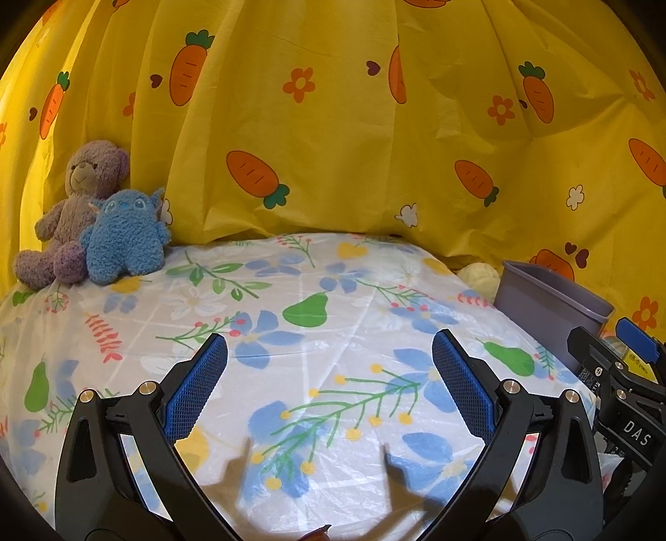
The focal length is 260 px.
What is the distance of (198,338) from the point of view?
264mm

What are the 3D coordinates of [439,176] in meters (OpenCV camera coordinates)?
(0.277, -0.224, 0.569)

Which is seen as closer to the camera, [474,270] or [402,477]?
[402,477]

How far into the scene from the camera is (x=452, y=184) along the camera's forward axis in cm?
58.2

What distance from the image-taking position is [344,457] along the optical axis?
0.15m

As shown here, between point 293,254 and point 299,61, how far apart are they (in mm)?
426

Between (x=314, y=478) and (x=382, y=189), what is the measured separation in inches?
19.20

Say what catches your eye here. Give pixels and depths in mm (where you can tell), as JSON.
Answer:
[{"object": "blue monster", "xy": [123, 237], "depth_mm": 344}, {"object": "purple bear", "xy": [73, 212]}]

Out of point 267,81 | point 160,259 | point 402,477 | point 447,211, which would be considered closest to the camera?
point 402,477

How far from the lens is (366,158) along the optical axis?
463mm

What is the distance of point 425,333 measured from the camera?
31.0 cm

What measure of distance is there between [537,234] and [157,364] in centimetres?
84.3

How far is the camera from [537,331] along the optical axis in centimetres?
28.6

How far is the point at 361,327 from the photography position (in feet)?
1.04

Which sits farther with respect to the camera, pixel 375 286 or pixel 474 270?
pixel 474 270

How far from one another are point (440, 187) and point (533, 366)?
18.78 inches

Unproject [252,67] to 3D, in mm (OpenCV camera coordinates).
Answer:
(-163, -420, 397)

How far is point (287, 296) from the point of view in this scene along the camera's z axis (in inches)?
14.67
